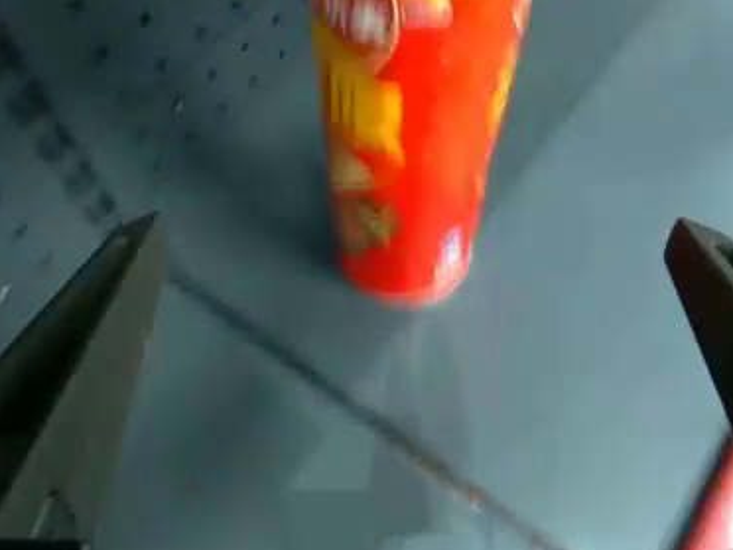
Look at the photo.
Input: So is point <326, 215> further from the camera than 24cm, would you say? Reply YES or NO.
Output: YES
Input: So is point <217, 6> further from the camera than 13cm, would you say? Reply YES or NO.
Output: YES
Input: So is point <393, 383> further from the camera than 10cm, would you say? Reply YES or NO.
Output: YES
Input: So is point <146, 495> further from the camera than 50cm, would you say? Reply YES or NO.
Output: NO
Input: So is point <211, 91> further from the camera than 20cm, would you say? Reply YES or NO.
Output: YES
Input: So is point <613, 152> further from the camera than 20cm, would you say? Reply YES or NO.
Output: YES
